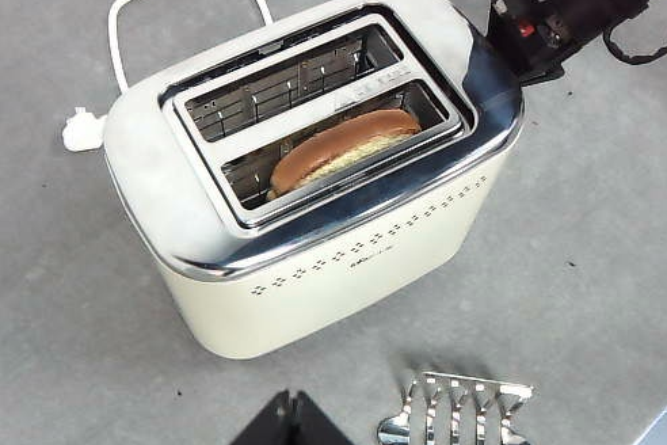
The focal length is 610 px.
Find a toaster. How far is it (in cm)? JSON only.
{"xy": [260, 272], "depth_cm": 34.6}
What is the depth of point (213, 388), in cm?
49.7
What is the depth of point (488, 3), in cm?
66.7
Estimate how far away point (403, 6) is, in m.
0.41
